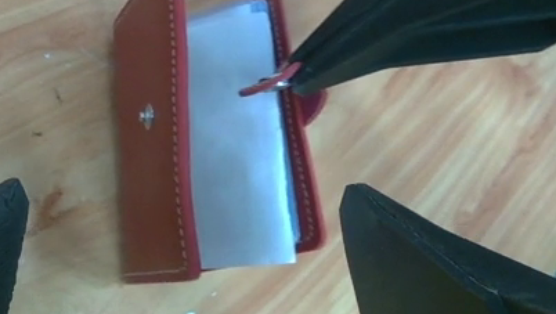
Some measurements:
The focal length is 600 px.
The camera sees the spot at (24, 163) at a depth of 21 cm.
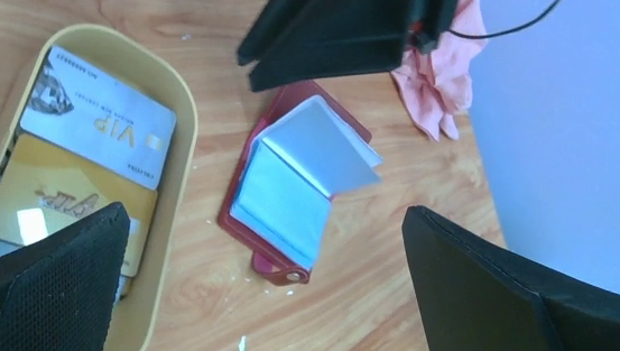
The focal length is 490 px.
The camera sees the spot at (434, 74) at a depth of 60 cm.
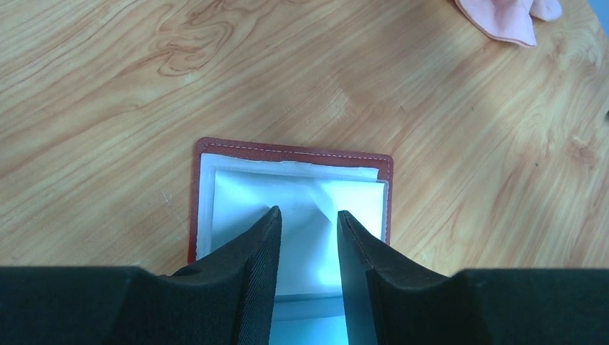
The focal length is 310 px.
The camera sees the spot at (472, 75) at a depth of 24 cm.
